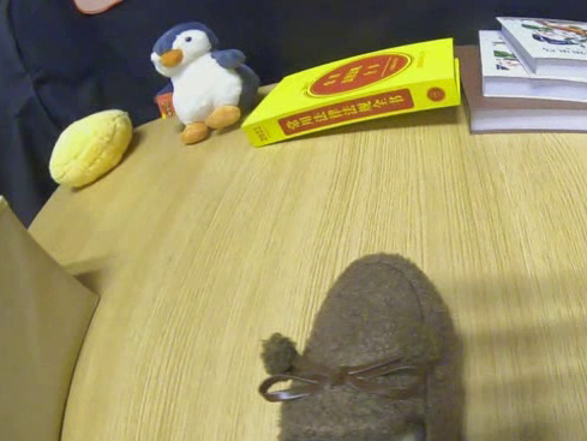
- For this photo, is the point at (322, 17) or the brown fuzzy slipper seen at (376, 375) closer to the camera?
- The brown fuzzy slipper seen at (376, 375), by the look of it.
- How far is the penguin plush seen at (204, 79) away from the yellow book seen at (358, 91) in meters? A rough figure will do.
- Around 0.26 m, point to point.
- which one closer to camera, the penguin plush seen at (204, 79) or the point at (312, 212)?
- The point at (312, 212) is closer to the camera.
- the depth at the point at (501, 206) in meters? A rough figure will do.
- 0.29 m from the camera.
